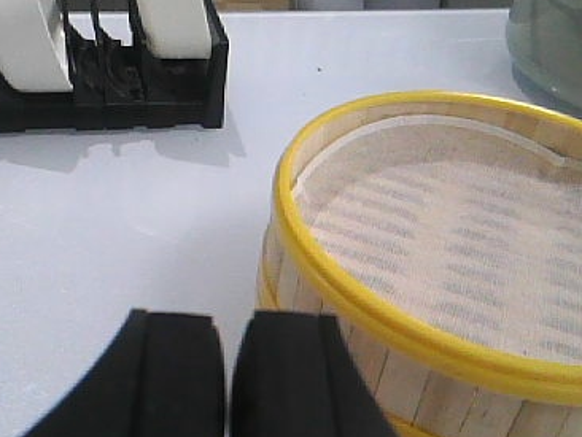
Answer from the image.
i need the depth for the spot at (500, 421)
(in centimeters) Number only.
32.0
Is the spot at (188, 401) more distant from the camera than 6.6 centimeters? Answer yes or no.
yes
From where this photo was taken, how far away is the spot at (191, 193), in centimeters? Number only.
57.4
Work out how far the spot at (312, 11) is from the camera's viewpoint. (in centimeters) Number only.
86.1
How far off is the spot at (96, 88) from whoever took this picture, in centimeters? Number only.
62.6
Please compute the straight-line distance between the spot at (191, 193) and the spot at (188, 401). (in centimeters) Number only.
49.2
